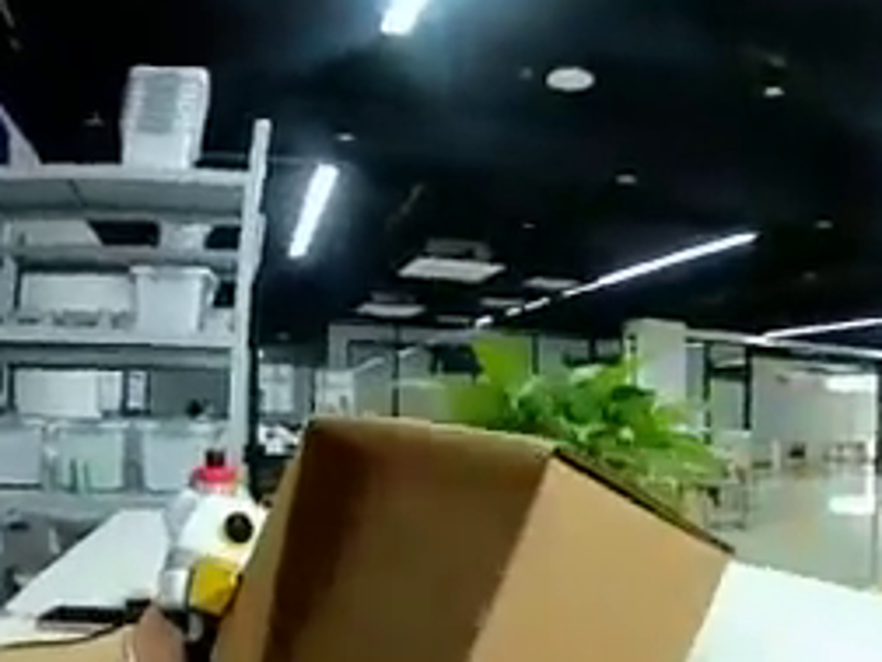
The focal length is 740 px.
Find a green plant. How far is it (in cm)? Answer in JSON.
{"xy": [600, 411], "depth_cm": 77.3}
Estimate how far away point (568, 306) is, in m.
5.821
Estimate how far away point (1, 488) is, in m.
2.107
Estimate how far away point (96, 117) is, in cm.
333.8
